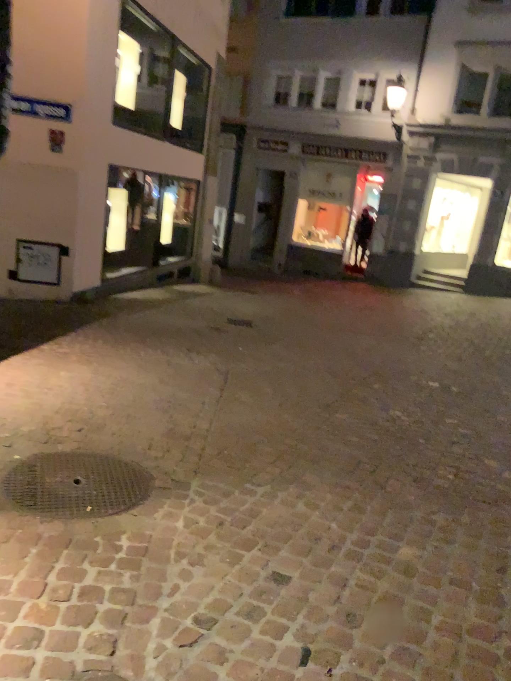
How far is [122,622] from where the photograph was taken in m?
1.81

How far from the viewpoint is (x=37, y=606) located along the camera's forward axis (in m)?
1.83

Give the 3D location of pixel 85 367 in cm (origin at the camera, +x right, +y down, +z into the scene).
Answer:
(-137, 28, 456)

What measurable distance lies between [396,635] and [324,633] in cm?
23

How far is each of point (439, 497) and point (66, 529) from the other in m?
1.74

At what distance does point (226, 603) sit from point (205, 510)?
2.15 ft

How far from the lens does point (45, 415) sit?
3.46m

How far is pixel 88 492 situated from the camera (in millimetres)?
2629

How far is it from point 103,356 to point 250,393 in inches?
56.4

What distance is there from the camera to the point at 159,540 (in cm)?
229

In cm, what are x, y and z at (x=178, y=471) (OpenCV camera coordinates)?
(-40, 73, 298)

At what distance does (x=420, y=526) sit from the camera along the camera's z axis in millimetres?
2486

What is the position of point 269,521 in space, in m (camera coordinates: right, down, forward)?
(0.06, 0.83, 2.49)

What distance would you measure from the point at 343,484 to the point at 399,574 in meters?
0.79

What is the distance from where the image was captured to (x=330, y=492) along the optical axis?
2.80 metres

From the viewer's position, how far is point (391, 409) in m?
4.15

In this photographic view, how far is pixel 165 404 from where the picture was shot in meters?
3.96

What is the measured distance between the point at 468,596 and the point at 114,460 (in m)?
1.83
